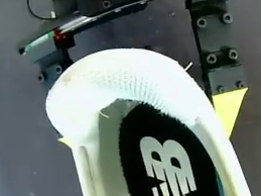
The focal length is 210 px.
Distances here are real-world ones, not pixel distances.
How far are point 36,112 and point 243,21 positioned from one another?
0.209m

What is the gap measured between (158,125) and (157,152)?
1.5 centimetres

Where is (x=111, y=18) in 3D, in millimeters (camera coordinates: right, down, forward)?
(-14, -48, 124)

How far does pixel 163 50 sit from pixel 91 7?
0.290ft

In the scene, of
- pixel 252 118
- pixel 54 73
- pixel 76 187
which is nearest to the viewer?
pixel 54 73

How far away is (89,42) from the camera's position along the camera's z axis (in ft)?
0.635

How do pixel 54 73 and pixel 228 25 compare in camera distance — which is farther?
pixel 54 73

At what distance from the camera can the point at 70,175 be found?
0.587 ft

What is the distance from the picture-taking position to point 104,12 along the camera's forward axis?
10.6 centimetres

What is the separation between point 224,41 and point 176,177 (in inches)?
3.11

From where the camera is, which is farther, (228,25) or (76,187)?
(76,187)

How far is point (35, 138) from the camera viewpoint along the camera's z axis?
0.634 ft

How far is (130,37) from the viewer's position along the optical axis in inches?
7.27

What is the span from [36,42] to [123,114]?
0.071 metres

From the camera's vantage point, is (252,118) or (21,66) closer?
(252,118)

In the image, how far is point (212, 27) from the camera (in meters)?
0.102

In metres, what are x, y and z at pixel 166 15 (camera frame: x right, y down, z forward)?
(0.028, -0.075, 0.181)

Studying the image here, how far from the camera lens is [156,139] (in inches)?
4.50

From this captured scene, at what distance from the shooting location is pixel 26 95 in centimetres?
20.3

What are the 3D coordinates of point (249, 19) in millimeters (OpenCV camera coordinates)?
(101, -77, 164)

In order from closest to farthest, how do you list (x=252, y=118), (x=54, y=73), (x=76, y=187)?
(x=54, y=73)
(x=252, y=118)
(x=76, y=187)

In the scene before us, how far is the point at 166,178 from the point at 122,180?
2.6 centimetres

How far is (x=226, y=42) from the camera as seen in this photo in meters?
0.103
